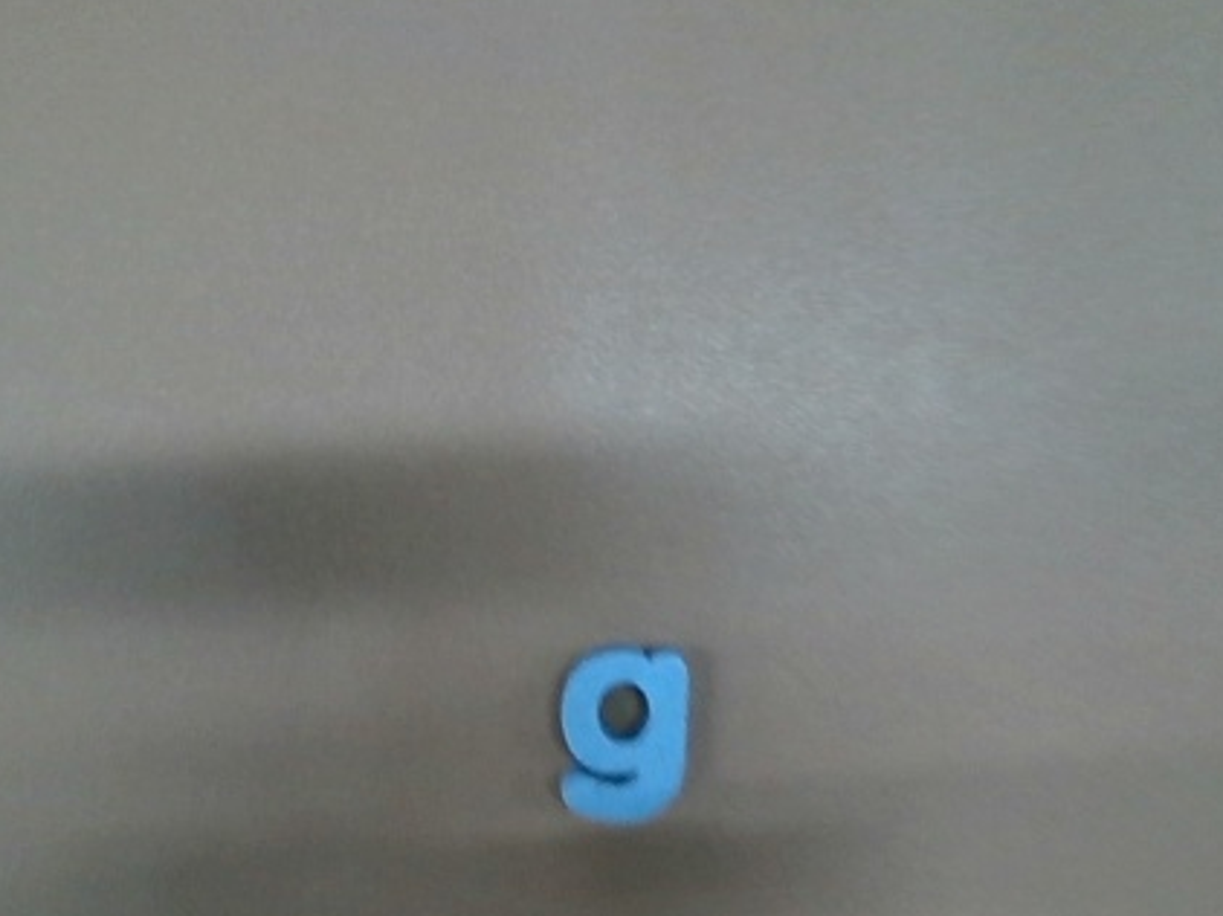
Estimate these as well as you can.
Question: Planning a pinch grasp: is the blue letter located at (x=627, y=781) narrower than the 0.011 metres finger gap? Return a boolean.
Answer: false

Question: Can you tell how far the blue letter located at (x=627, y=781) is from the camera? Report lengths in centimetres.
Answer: It's roughly 21.8 centimetres from the lens.

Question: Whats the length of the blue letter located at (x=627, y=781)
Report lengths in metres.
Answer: I'd say 0.034 metres.

